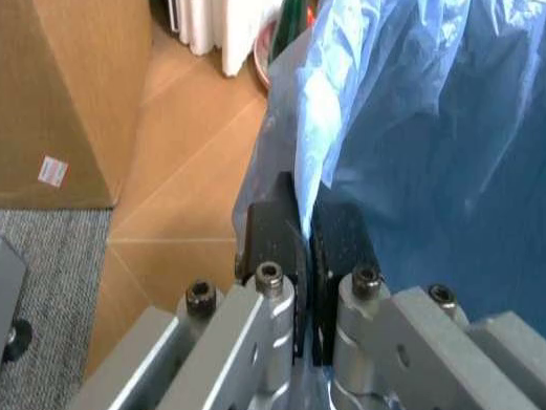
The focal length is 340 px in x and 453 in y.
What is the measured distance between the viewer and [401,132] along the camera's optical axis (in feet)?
0.656

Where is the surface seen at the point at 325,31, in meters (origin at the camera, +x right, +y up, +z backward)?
(0.019, 0.046, -0.118)

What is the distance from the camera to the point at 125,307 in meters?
0.466

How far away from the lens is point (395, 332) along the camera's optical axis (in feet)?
0.246

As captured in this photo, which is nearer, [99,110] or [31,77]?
[31,77]

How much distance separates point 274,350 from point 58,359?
45.7 centimetres

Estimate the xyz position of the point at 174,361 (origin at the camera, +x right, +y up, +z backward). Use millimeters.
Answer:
(-24, -28, -82)

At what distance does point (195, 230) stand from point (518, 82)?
1.447 feet

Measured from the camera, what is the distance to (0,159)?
1.451ft

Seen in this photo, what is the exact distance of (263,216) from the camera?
0.107 m

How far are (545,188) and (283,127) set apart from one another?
0.559 ft

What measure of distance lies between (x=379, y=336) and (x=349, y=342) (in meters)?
0.011

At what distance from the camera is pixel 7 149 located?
16.90 inches

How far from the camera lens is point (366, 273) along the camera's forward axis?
3.54 inches

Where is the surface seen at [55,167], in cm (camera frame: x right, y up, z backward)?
(-29.7, 3.9, -45.5)

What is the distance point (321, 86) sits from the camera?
0.113m

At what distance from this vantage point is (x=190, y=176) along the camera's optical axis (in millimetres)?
571

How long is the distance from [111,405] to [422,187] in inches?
8.26

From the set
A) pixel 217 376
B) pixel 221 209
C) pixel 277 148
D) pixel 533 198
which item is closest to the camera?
pixel 217 376

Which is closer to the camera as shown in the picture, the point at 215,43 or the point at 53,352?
the point at 53,352

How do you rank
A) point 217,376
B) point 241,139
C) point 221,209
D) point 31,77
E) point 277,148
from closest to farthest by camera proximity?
point 217,376, point 277,148, point 31,77, point 221,209, point 241,139

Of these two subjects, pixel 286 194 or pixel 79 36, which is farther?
pixel 79 36
